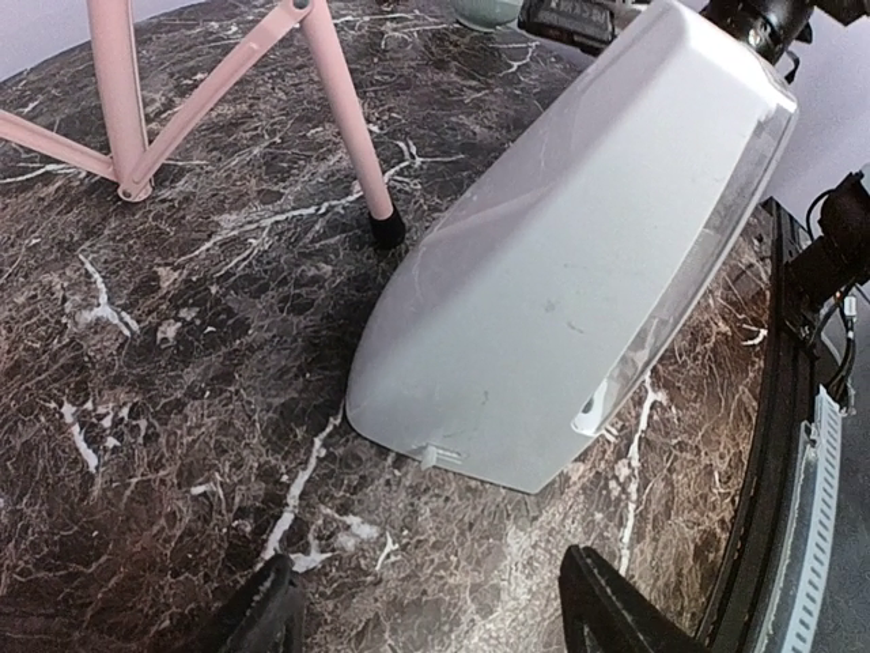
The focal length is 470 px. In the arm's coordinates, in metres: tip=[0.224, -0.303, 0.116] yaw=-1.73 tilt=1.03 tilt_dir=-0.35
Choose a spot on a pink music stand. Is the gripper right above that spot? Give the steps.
Pink music stand: at (133, 162)
Going straight down, the gripper lands at: (359, 588)
Offset right in the picture ≈ -0.143 m
Offset up in the picture ≈ 0.181 m
Picture right, in the arm's axes = (cos(yaw), sin(yaw)) = (cos(-1.73), sin(-1.73)) = (-0.159, -0.987)
Picture up, in the arm's axes = (-sin(yaw), cos(yaw)) = (0.987, -0.159)
Move = offset right × picture right + offset up × picture up = -0.143 × (-0.159, -0.987) + 0.181 × (0.987, -0.159) = (0.201, 0.112) m
Goal = tip + move = (0.224, -0.303) + (0.201, 0.112) = (0.425, -0.191) m
Length of the move = √(0.201² + 0.112²) = 0.230 m
Lined up (within 0.02 m)? 0.230 ≥ 0.02, so no
